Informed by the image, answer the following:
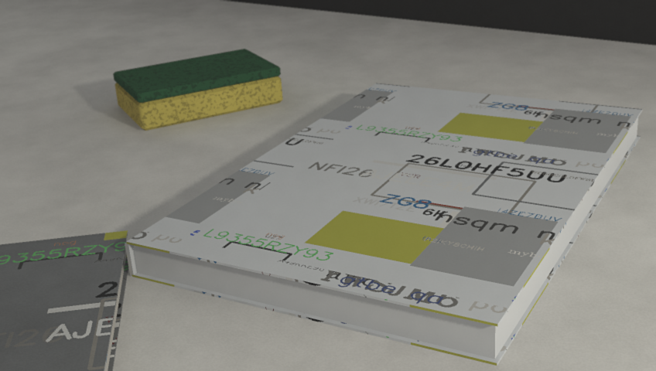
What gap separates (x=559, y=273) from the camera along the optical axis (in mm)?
353

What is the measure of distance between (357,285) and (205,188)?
0.156 meters

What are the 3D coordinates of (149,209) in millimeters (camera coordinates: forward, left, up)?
(434, 87, -12)

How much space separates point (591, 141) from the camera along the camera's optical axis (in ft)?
1.432

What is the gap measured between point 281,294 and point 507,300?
0.085 m

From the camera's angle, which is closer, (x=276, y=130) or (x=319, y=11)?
(x=276, y=130)

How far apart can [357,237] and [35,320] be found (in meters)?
0.125

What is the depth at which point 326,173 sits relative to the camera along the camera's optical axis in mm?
420

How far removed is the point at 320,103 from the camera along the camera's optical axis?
0.571 metres

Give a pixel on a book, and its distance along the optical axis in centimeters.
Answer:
(402, 216), 37.2 centimeters

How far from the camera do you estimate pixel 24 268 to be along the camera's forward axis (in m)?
0.362

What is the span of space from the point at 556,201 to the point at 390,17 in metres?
0.439

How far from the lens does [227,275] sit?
34.7 cm

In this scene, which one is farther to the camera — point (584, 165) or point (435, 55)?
point (435, 55)

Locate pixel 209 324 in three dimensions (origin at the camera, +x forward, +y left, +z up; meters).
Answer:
(0.333, 0.044, -0.052)

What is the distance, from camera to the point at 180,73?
0.568 meters

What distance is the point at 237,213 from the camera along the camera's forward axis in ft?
1.260
